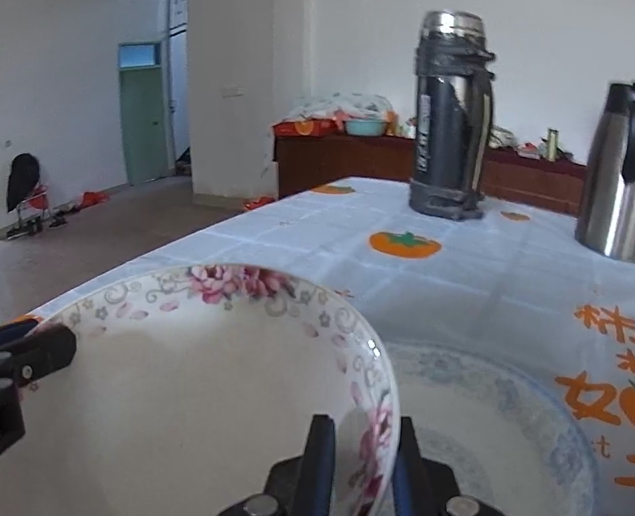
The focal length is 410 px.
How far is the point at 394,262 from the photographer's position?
432mm

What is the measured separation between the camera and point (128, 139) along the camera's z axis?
213.75 inches

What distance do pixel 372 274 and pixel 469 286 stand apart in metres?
0.097

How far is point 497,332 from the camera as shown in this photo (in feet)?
0.976

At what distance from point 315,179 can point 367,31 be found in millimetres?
1195

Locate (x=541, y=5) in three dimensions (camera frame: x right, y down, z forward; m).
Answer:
(1.300, -1.646, 1.906)

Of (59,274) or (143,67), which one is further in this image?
(143,67)

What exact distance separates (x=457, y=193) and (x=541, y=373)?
38.5 cm

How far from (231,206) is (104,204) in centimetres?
208.8

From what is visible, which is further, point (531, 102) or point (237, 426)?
point (531, 102)

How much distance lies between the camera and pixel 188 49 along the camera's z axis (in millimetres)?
3689

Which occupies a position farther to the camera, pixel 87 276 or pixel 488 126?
pixel 87 276

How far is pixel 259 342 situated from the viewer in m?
0.174

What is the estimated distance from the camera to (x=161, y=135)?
19.490 feet

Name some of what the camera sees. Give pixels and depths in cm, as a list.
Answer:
- blue-patterned plate (502, 457): 17.2 cm

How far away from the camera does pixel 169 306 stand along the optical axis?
189mm

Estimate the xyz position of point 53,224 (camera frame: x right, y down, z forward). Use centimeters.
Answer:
(-315.6, -52.7, 415.4)

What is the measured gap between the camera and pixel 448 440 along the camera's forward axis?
0.190m
